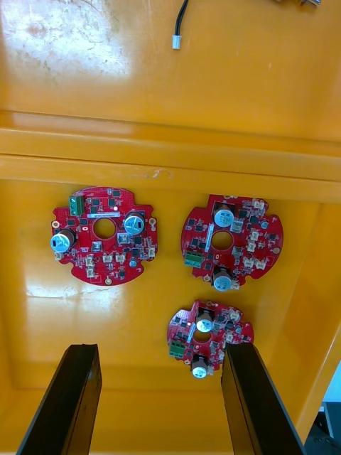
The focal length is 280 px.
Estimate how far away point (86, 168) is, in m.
0.17
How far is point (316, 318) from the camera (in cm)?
25.4
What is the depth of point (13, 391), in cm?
31.9
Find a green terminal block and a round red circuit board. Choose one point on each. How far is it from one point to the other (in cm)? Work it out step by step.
Green terminal block: at (76, 206), depth ~ 23.1 cm
Round red circuit board: at (122, 257), depth ~ 25.0 cm
Gap in the image plane ~ 5.7 cm
Depth gap = 25.0 - 23.1 = 1.9 cm
Straight-line distance = sqrt(gap in the image plane**2 + depth gap**2) = sqrt(5.7**2 + 1.9**2) = 6.0 cm
